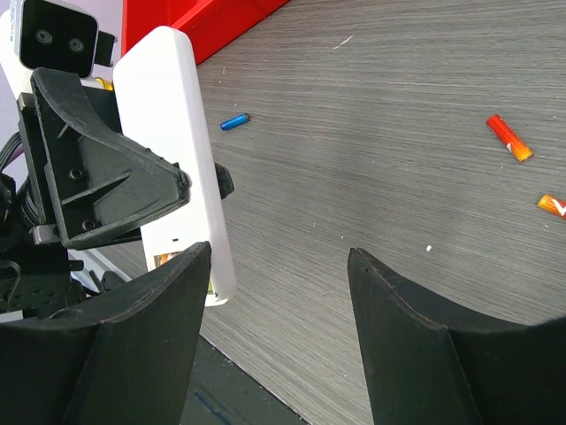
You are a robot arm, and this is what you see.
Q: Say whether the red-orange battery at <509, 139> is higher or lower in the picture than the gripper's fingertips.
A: higher
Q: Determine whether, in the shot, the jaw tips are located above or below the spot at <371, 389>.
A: above
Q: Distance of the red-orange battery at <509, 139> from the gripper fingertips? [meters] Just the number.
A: 0.216
